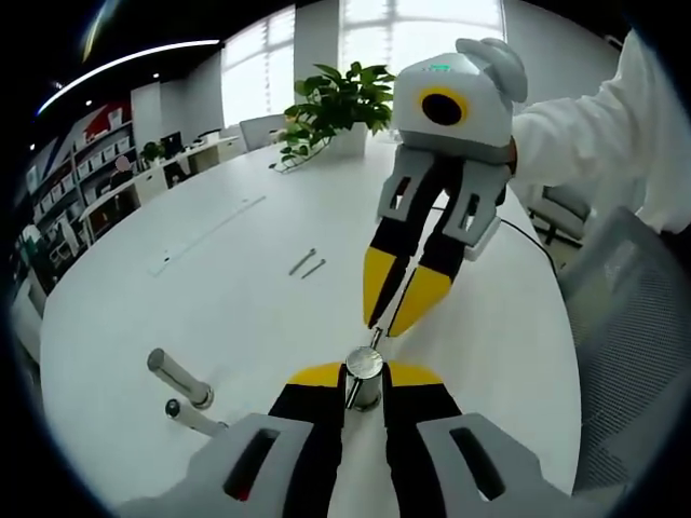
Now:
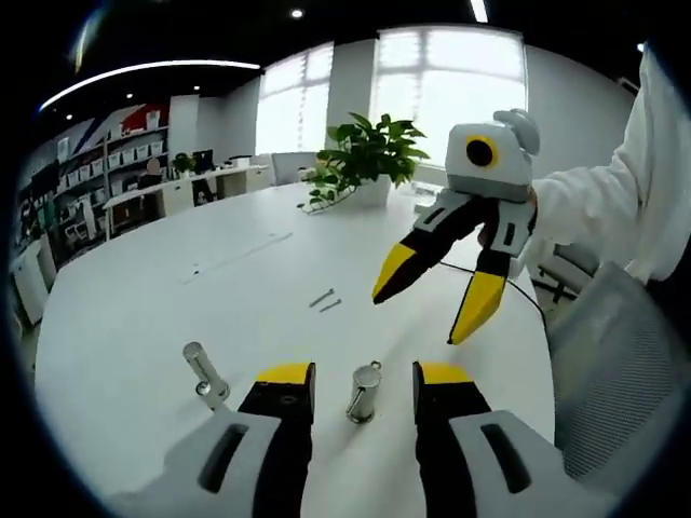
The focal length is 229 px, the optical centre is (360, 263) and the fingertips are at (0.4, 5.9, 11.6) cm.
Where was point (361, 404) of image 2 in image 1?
[362, 393]
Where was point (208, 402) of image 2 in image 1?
[183, 420]
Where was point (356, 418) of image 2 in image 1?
[360, 406]
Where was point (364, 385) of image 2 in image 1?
[361, 376]
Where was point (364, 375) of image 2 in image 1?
[360, 360]
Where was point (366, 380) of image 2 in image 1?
[363, 368]
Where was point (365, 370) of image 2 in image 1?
[361, 354]
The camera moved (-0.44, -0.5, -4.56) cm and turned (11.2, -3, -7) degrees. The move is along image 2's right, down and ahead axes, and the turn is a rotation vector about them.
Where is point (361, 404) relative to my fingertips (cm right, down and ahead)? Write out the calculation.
In image 1: (362, 393)
Lens distortion: too large to triangulate
Estimated depth ≈ 15.4 cm
Right of the camera ≈ 0.1 cm
Down from the camera ≈ 10.9 cm
Offset = (right, down, depth) - fingertips = (0.1, 10.9, 15.4) - (0.4, 5.9, 11.6) = (-0.3, 5.0, 3.8) cm
Between the fingers? no
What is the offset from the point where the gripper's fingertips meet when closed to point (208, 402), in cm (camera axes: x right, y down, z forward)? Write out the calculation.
In image 1: (183, 420)
Lens distortion: too large to triangulate
Estimated depth ≈ 11.3 cm
Right of the camera ≈ -10.7 cm
Down from the camera ≈ 9.8 cm
Offset = (right, down, depth) - fingertips = (-10.7, 9.8, 11.3) - (0.4, 5.9, 11.6) = (-11.1, 3.9, -0.3) cm
Between the fingers? no
